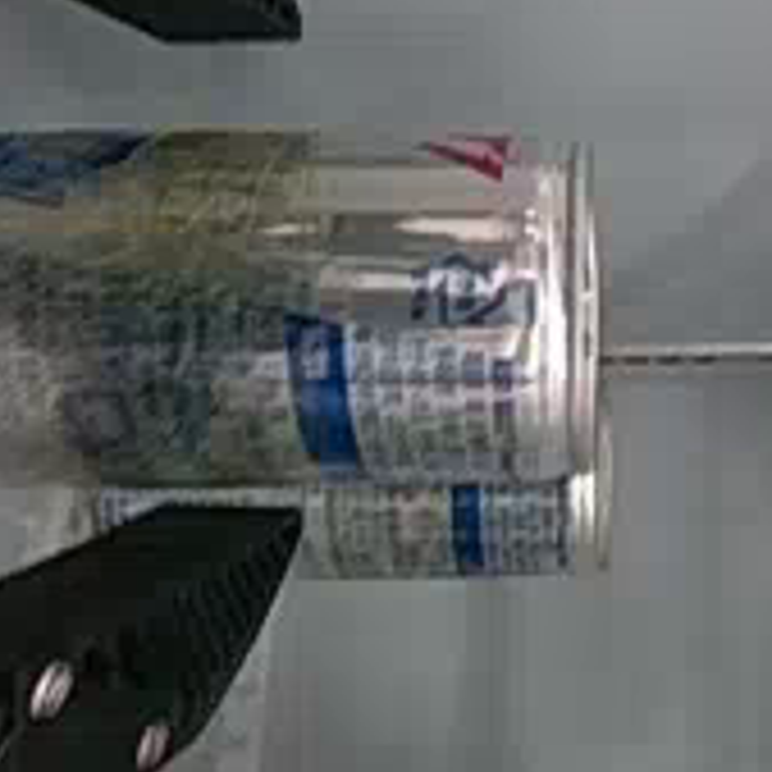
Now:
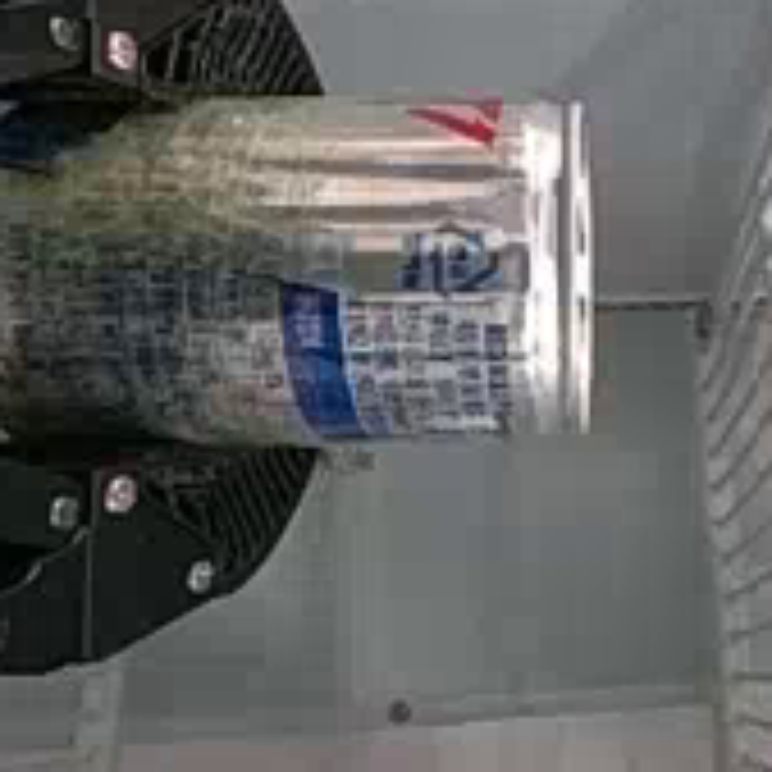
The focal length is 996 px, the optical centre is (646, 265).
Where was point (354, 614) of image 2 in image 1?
[527, 726]
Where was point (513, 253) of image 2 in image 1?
moved
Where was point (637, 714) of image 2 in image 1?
out of view
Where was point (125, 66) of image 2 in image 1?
moved
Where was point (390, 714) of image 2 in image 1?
out of view
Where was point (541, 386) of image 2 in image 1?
moved
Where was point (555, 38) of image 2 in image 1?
out of view
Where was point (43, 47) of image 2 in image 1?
on the gripper
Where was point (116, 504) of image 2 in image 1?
on the gripper
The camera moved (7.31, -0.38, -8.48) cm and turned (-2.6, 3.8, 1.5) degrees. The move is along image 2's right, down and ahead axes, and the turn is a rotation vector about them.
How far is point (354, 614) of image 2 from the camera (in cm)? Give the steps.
In image 1: (527, 726)
Lens distortion: small
Without the rotation = (527, 726) rotated by (2.6, -3.8, -1.5) degrees = (474, 680)
Disparity in x = 474 - 354 = 120 px
Pixels from centre = 474 - 646 = -172 px
Depth = (focal length * move right - pixels from centre * move ahead) / disparity = (996 * 7.31 - (-172) * (-8.48)) / 120 = (7280.76 - 1458.56) / 120 = 5822.2 / 120 = 48.5 cm
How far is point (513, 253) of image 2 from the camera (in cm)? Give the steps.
In image 1: it moved, so can't triangulate
Estimated depth: about 14.0 cm
